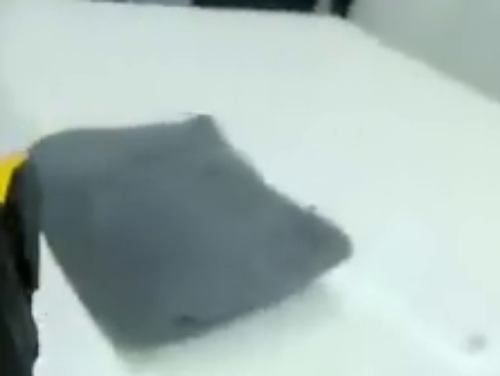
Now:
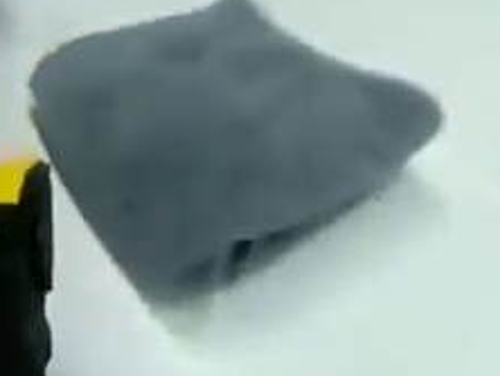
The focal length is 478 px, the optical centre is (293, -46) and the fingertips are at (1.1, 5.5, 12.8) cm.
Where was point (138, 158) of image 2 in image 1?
[115, 240]
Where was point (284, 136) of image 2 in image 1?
[226, 238]
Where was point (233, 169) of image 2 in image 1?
[185, 261]
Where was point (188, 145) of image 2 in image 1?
[154, 237]
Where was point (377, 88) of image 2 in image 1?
[301, 216]
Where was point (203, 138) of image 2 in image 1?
[166, 234]
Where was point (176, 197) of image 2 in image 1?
[138, 271]
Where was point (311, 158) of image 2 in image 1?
[245, 261]
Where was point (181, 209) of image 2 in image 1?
[143, 283]
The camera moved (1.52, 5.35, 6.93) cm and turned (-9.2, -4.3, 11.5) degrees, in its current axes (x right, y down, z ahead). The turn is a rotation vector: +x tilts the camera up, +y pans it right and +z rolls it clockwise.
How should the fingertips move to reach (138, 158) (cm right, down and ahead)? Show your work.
Same point in image 1: (115, 240)
Lens distortion: too large to triangulate
Depth ~ 19.7 cm
Right of the camera ~ -7.1 cm
Down from the camera ~ 9.4 cm
Offset = (right, down, depth) - fingertips = (-7.1, 9.4, 19.7) - (1.1, 5.5, 12.8) = (-8.2, 3.9, 6.9) cm
Would the fingertips close on that exact spot? no
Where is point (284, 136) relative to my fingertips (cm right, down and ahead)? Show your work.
Same point in image 1: (226, 238)
Lens distortion: large, but it mostly cancels out here
Without the rotation = (226, 238) rotated by (9.2, 4.3, -11.5) degrees = (312, 146)
Parallax in x = 312 - 284 = 28 px
Pixels from centre = 312 - 293 = 19 px
Depth = (focal length * move right - pixels from centre * move ahead) / parallax = (478 * 1.52 - 19 * 6.93) / 28 = (726.56 - 131.67) / 28 = 594.89 / 28 = 21.2 cm
Right of the camera ~ -0.4 cm
Down from the camera ~ 8.5 cm
Offset = (right, down, depth) - fingertips = (-0.4, 8.5, 21.2) - (1.1, 5.5, 12.8) = (-1.5, 3.0, 8.4) cm
Would the fingertips close on that exact spot? no
